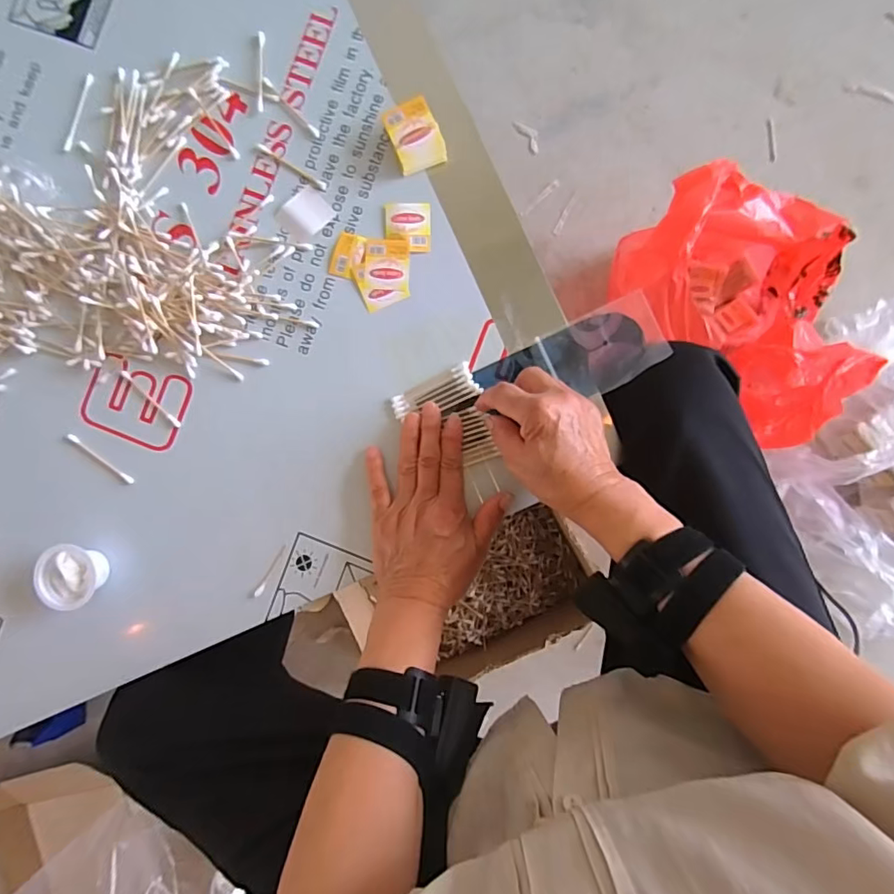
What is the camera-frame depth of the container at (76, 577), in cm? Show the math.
Opposite edges: (32, 574), (109, 574)
Physical span across the line of sight: about 6.7 cm
Apparent span = 109 - 32 = 77 px
Focal length: about 510 px
Depth = focal length * physical span / apparent span = 510 * 6.7 / 77 = 44.4 cm
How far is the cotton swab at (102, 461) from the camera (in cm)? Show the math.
Opposite edges: (65, 435), (132, 484)
Physical span across the line of sight: about 7.5 cm
Apparent span = sqrt((132 - 65)^2 + (484 - 435)^2) = 83 px
Depth = focal length * physical span / apparent span = 510 * 7.5 / 83 = 46.1 cm
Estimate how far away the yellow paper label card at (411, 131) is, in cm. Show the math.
Opposite edges: (402, 102), (429, 169)
Physical span across the line of sight: about 6.2 cm
Apparent span = sqrt((429 - 402)^2 + (169 - 102)^2) = 72 px
Depth = focal length * physical span / apparent span = 510 * 6.2 / 72 = 43.9 cm
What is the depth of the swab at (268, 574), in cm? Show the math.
Opposite edges: (285, 547), (254, 597)
Physical span across the line of sight: about 5.2 cm
Apparent span = sqrt((285 - 254)^2 + (597 - 547)^2) = 59 px
Depth = focal length * physical span / apparent span = 510 * 5.2 / 59 = 44.9 cm
